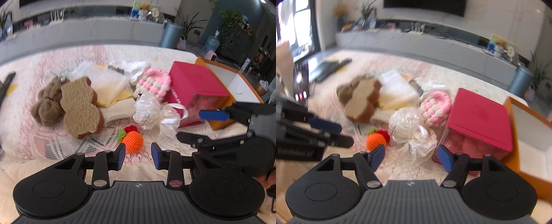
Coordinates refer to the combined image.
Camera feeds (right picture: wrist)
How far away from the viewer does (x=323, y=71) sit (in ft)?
1.540

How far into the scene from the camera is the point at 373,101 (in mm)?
304

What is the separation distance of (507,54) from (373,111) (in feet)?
6.122

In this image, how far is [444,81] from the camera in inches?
18.85

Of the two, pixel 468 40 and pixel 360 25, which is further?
pixel 360 25

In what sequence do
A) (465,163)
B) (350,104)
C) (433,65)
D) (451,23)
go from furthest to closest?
(451,23) → (433,65) → (350,104) → (465,163)

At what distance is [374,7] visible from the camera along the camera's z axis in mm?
1493

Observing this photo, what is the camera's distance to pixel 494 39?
1.265 meters

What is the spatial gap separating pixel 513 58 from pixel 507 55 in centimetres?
12.1

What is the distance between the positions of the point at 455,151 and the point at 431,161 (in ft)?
0.213

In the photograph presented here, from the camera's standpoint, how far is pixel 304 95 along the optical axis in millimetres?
327

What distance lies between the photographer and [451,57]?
1518 millimetres

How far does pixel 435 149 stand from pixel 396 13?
208.4cm

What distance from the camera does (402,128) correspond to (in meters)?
0.241

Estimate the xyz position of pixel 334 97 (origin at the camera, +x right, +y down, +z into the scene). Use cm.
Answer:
(-25.7, -6.2, 37.2)

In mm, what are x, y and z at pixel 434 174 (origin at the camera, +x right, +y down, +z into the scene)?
(44, 118, 238)

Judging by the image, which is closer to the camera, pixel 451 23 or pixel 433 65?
pixel 433 65

